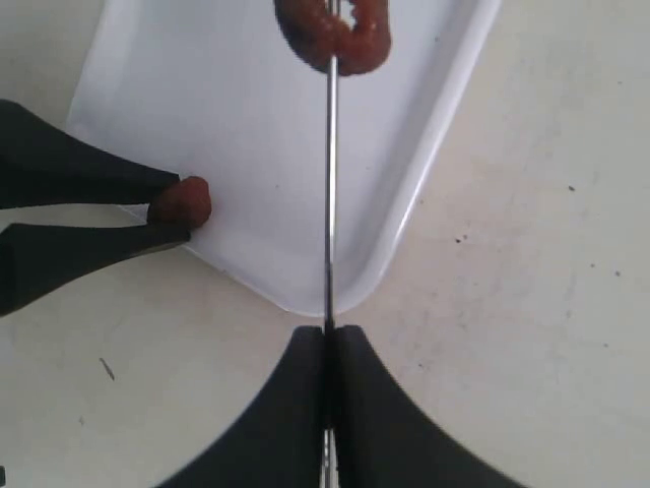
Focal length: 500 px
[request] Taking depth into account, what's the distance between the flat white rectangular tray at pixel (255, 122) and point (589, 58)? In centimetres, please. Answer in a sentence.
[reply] Measured in 3D, the distance from the flat white rectangular tray at pixel (255, 122) to point (589, 58) is 12 cm.
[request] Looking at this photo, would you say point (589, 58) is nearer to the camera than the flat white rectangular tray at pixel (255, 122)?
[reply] yes
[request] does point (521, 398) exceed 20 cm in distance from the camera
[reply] no
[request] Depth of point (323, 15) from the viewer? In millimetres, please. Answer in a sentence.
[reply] The distance between the lens and point (323, 15) is 98 mm.
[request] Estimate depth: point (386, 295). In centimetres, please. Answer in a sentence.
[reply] The distance from the camera to point (386, 295) is 17 cm.
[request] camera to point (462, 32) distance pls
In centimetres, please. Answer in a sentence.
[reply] The depth of point (462, 32) is 16 cm.
